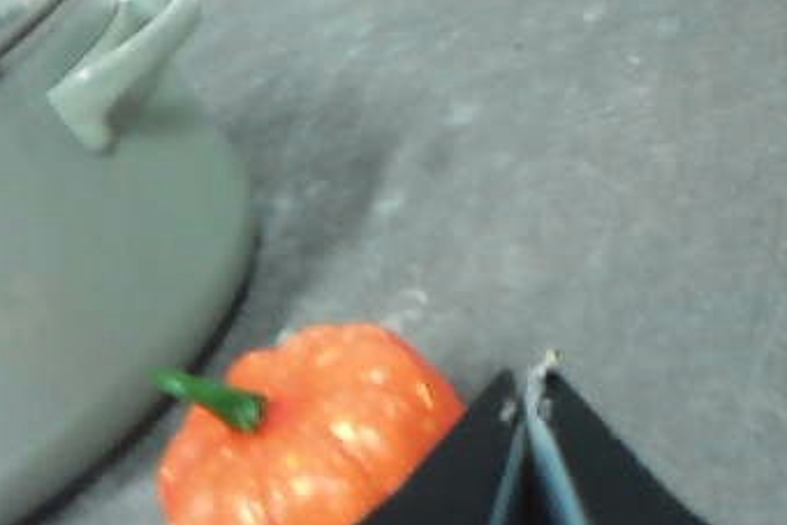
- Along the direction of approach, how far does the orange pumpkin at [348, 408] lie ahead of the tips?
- 11.4 centimeters
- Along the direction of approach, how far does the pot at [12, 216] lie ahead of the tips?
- 17.9 centimeters
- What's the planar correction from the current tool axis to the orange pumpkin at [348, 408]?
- 4.5 centimeters to the left / 7.5 centimeters down
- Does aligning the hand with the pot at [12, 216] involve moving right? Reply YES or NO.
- NO
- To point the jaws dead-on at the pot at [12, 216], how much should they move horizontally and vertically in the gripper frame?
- 15.5 centimeters to the left / 4.8 centimeters down
